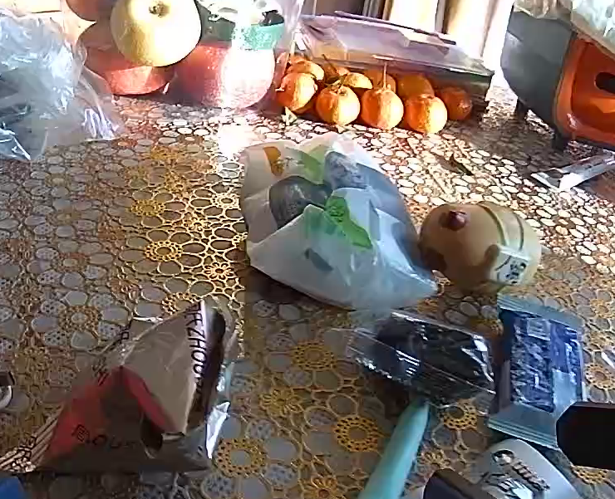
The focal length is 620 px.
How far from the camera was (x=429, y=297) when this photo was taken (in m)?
0.323

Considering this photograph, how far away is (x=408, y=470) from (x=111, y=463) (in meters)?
0.108

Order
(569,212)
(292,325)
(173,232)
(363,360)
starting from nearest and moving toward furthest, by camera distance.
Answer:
(363,360) < (292,325) < (173,232) < (569,212)

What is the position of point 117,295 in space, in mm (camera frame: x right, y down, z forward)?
(-90, 21, 286)

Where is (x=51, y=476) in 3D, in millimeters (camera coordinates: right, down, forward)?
(-89, 79, 195)

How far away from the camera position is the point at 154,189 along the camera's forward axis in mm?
373

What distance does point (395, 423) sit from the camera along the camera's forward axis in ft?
0.811

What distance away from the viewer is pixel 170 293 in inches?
11.51

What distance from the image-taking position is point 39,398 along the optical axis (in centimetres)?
22.5

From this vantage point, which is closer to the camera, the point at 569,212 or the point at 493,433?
the point at 493,433

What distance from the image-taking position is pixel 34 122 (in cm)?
37.8

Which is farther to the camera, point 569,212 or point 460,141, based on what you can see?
point 460,141

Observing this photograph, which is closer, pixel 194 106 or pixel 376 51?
pixel 194 106

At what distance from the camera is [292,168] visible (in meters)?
0.332

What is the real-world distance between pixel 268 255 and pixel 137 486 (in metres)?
0.126

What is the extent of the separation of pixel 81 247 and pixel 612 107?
1.597 ft

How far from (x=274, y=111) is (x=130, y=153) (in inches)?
5.60

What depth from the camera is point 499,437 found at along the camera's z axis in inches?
9.82

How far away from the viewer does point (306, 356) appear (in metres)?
0.271

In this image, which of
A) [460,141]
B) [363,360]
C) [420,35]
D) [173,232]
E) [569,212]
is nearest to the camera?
[363,360]

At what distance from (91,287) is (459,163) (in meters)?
0.304

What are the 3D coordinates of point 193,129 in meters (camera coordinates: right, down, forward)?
(-0.084, -0.091, 0.458)

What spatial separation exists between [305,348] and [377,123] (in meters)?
0.280
